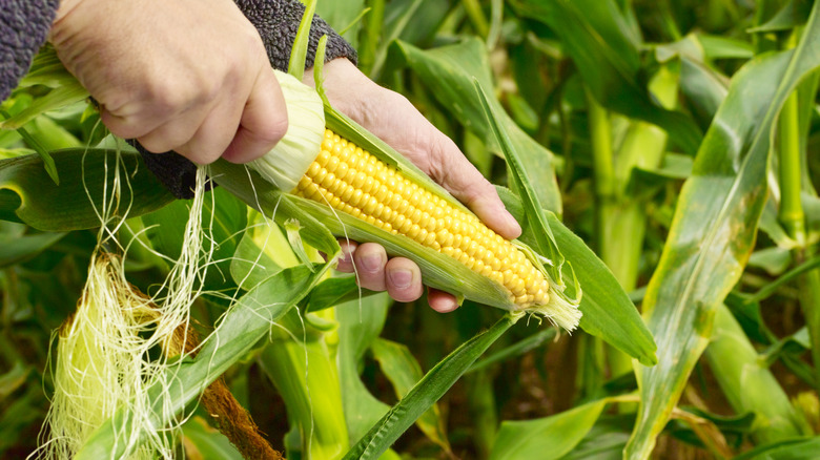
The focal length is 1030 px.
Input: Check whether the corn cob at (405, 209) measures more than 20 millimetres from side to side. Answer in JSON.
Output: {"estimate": true}
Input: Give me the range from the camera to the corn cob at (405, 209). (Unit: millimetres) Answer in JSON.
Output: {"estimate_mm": 585}
